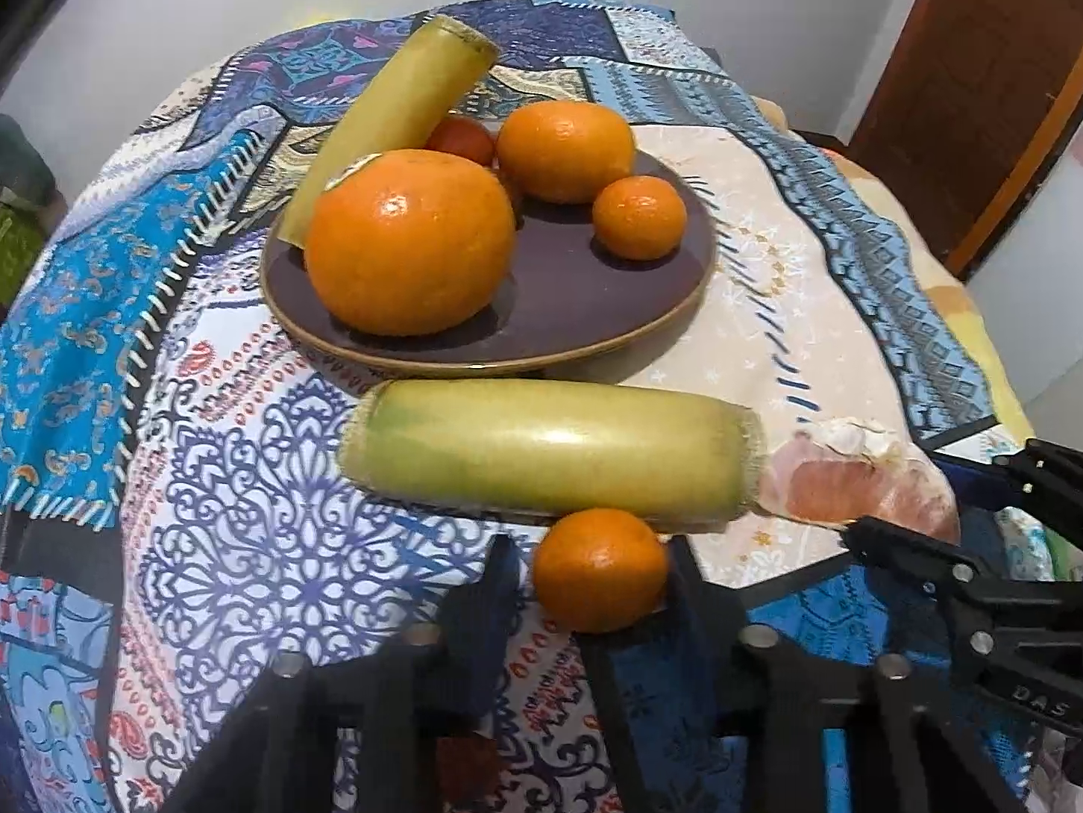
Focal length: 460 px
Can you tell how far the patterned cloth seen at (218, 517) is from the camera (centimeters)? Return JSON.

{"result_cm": 10.5}

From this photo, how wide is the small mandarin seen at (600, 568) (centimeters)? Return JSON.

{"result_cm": 3.2}

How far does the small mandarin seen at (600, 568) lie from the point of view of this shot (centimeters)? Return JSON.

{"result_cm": 9.9}

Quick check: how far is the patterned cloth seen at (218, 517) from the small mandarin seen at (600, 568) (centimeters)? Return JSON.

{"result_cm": 11.8}

